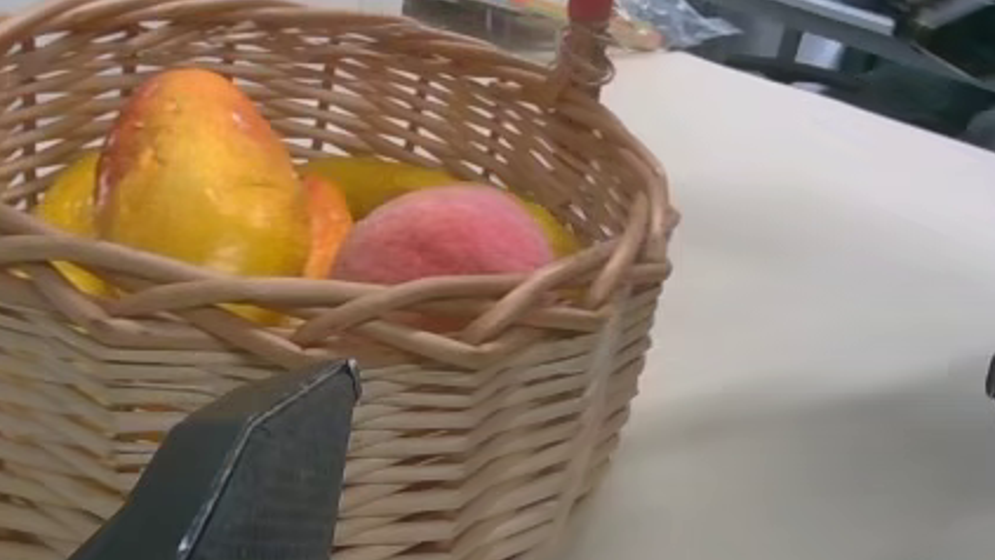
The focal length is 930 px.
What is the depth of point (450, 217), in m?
0.217
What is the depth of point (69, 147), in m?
0.267
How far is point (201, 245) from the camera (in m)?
0.216
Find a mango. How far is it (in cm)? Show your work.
Pixel: (201, 172)
Opposite edges: (110, 142), (304, 196)
Size in pixels = √((304 - 110)² + (196 - 142)²) = 201 px
Physical size ≈ 5.2 cm
Distance = focal length · physical size / size in pixels = 930 · 5.2 / 201 = 24.1 cm
